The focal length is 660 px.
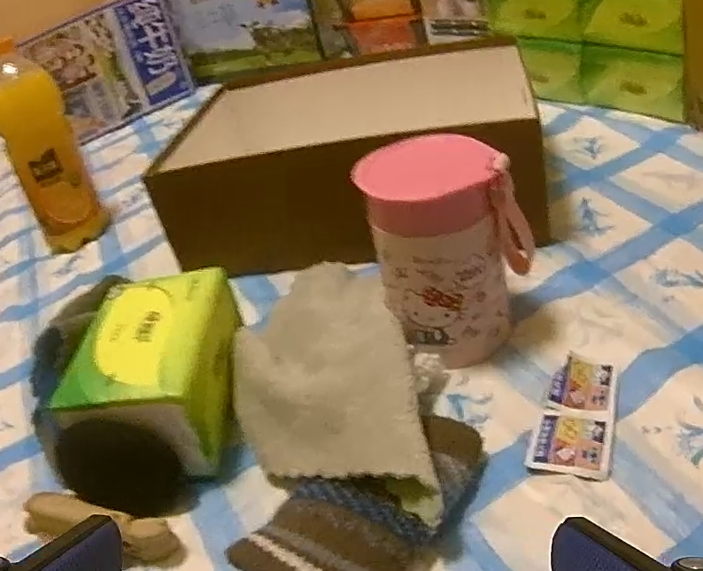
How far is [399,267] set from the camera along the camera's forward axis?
0.423 m

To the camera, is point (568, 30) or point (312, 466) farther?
point (568, 30)

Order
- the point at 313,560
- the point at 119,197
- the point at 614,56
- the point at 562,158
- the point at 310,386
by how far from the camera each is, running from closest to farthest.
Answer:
the point at 313,560 → the point at 310,386 → the point at 562,158 → the point at 614,56 → the point at 119,197

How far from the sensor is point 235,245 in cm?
59.2

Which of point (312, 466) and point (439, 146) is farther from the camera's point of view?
point (439, 146)

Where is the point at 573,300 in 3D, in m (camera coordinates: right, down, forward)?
(0.167, 0.009, 0.481)

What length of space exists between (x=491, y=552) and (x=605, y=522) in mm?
66

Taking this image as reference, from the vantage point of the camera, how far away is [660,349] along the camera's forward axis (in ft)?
1.369

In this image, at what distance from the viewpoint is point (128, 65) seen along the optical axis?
3.636ft

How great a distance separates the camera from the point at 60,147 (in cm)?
71.6

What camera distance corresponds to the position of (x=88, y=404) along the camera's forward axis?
383 mm

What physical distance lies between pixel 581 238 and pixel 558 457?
0.786 feet

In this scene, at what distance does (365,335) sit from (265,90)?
1.400 ft

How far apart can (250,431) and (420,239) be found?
0.533 feet

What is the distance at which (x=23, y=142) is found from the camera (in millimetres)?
690

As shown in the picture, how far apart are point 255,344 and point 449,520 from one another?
18.5 cm

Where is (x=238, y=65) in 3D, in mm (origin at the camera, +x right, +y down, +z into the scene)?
(-205, -409, 1166)

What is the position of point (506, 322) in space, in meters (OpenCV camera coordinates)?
(0.110, 0.025, 0.460)

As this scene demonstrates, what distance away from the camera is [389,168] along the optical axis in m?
0.423

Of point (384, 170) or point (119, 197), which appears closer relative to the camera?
point (384, 170)

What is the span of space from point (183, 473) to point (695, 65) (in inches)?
25.67

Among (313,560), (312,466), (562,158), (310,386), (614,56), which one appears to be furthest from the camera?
(614,56)

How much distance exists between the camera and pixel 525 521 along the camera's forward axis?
0.340 meters
